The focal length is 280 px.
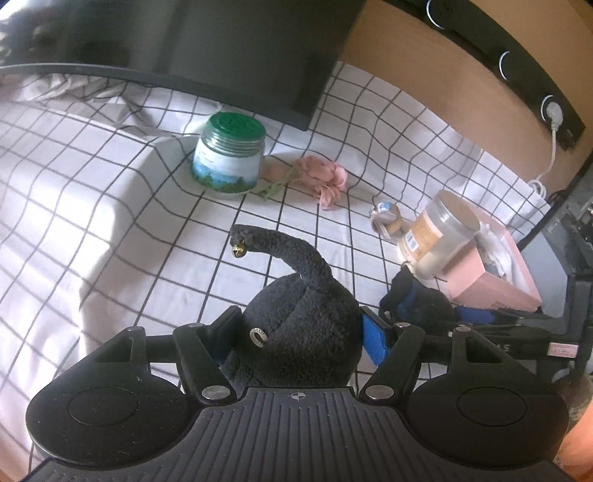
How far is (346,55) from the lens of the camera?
34.7cm

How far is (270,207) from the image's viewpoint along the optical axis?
331 mm

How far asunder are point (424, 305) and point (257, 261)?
189mm

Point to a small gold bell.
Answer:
(237,251)

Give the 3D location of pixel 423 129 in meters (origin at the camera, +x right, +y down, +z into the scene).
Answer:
(0.212, -0.190, 0.391)

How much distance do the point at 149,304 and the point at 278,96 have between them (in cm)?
25.8

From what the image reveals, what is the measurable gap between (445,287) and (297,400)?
0.367 metres

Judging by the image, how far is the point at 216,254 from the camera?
25.6 centimetres

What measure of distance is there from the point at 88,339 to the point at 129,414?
0.525ft

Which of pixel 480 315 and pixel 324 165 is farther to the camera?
pixel 324 165

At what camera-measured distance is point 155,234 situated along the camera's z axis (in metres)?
0.241

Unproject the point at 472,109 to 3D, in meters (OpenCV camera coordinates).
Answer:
(0.319, -0.243, 0.373)

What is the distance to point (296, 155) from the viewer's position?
37.9 cm

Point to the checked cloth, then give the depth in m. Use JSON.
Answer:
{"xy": [111, 208], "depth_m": 0.202}

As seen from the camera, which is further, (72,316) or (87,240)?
(87,240)

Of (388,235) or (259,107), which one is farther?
(388,235)

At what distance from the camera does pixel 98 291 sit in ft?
0.577

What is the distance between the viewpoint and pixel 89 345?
0.491 ft

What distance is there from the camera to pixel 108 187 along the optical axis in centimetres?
21.0

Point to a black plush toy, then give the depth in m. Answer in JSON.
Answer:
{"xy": [300, 330], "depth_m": 0.110}
